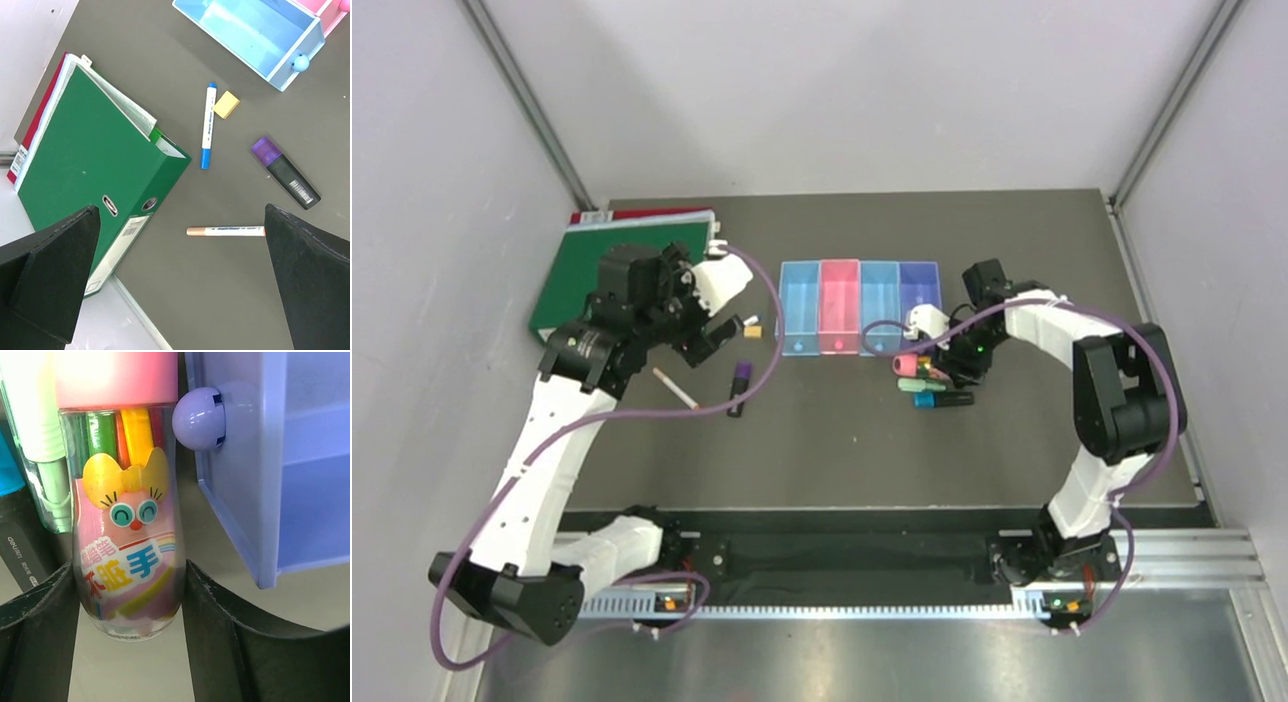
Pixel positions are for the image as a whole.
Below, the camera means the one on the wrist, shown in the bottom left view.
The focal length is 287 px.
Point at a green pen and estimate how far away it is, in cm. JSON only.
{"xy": [41, 461], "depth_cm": 12.0}
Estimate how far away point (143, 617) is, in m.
0.12
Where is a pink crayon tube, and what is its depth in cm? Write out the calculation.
Location: (128, 549)
Endpoints: (72, 497), (177, 493)
Apparent span = √((177 - 72)² + (497 - 493)²) = 105 px
Real span ≈ 4.1 cm
Depth = focal length × real span / apparent span = 287 × 4.1 / 105 = 11.2 cm
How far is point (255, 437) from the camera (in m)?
0.06
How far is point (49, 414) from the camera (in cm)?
11.2
